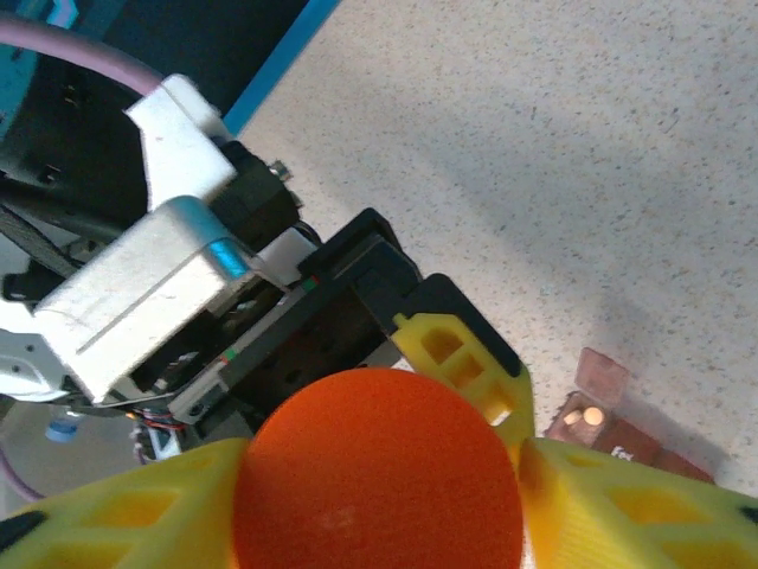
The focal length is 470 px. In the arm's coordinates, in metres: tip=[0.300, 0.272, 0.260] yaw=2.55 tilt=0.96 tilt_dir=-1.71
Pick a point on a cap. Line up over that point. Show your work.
Cap: pixel (379, 475)
Spot straight below the gripper: (387, 461)
Error right in the picture ≈ 0.006 m
Error up in the picture ≈ -0.003 m
Picture right, in the arm's axes = (cos(yaw), sin(yaw)) = (cos(2.55), sin(2.55)) = (-0.830, 0.558)
Picture up, in the arm's axes = (-sin(yaw), cos(yaw)) = (-0.558, -0.830)
Move = error right · picture right + error up · picture up = 0.006 · (-0.830, 0.558) + (-0.003) · (-0.558, -0.830) = (-0.003, 0.006) m
New position = tip + move = (0.300, 0.272) + (-0.003, 0.006) = (0.297, 0.278) m
Length of the move = √((-0.003)² + 0.006²) = 0.007 m
Lined up before the move (within 0.02 m)? 0.007 < 0.02, so yes
